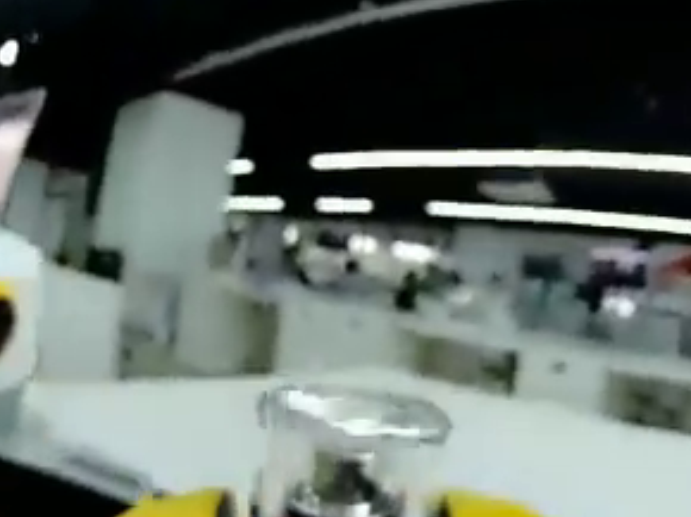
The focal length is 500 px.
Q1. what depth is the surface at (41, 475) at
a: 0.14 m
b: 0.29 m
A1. a: 0.14 m

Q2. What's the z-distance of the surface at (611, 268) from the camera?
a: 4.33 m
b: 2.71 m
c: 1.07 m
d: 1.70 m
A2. a: 4.33 m

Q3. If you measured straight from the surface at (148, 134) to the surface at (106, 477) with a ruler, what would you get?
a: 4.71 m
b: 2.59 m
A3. a: 4.71 m

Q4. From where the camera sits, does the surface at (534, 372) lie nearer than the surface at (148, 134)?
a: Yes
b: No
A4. a: Yes

